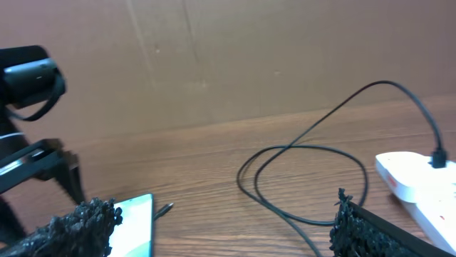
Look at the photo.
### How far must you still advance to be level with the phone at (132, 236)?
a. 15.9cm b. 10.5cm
a.

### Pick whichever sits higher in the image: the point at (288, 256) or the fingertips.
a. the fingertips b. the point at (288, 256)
a.

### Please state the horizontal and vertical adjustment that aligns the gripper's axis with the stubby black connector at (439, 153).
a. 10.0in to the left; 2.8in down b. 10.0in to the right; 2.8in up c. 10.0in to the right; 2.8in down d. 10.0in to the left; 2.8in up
c.

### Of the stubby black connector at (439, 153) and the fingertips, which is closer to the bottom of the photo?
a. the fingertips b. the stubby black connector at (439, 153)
a.

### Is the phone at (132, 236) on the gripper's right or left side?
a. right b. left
b.

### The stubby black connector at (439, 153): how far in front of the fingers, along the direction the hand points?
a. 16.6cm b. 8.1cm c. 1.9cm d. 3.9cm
a.

